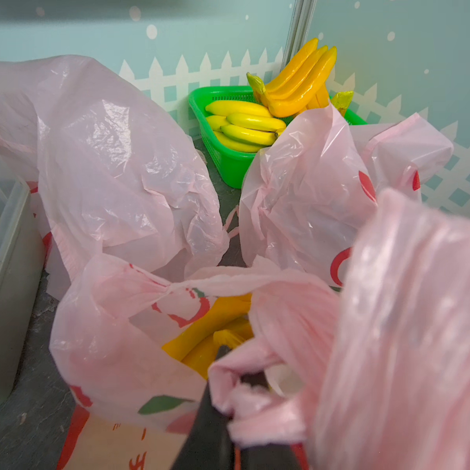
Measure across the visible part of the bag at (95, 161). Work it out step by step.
True span ≈ 15.1 cm
Edges: (41, 197), (168, 114)
Apparent span = √((168 − 41)² + (197 − 114)²) = 152 px
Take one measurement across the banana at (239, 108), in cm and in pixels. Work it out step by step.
True span ≈ 14.0 cm
Edges: (205, 107), (267, 109)
Apparent span = √((267 − 205)² + (109 − 107)²) = 62 px
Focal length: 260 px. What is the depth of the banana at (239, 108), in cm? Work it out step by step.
Depth = focal length × true span / apparent span = 260 × 14.0 / 62 = 58.7 cm
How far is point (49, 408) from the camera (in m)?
0.265
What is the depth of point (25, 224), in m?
0.298
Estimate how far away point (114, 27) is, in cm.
45.1
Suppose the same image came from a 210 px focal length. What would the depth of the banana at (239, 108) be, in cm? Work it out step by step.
Depth = focal length × true span / apparent span = 210 × 14.0 / 62 = 47.4 cm
